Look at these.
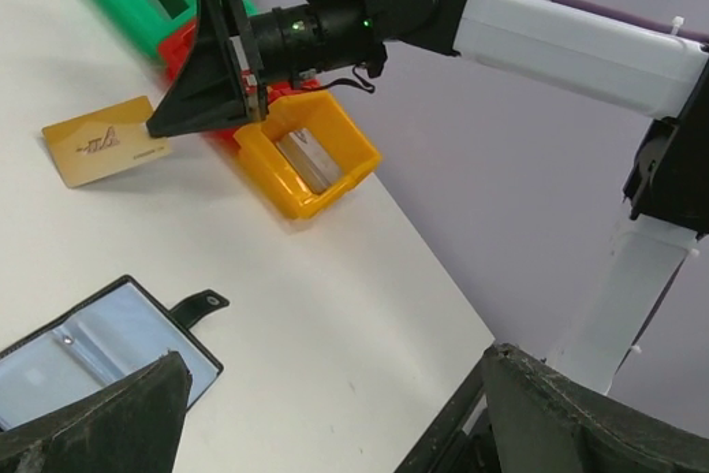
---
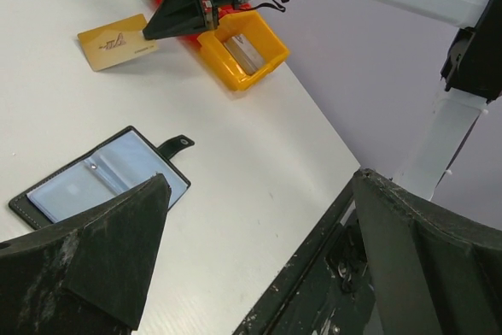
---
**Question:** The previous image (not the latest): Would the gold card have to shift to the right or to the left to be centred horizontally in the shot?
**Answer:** Right.

